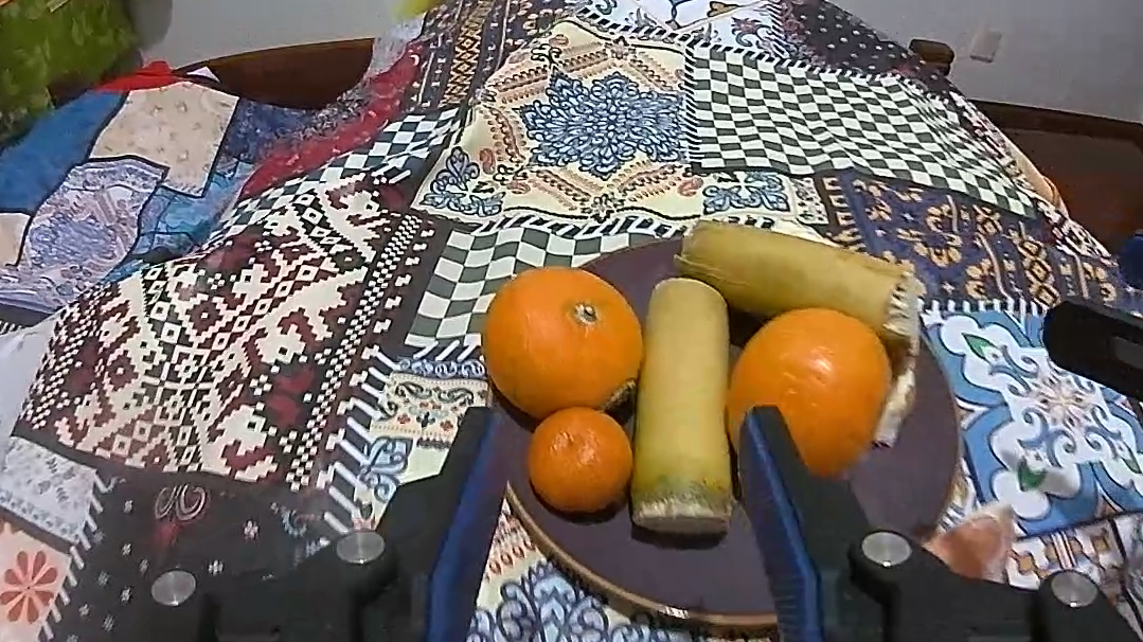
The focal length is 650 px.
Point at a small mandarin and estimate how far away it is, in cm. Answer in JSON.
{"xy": [581, 459], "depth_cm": 20.9}
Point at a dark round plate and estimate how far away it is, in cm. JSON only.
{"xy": [928, 478], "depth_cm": 22.6}
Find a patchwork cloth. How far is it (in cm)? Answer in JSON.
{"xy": [594, 128], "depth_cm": 44.8}
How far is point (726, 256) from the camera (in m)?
0.28
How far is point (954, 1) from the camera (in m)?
1.45
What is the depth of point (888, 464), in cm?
24.0
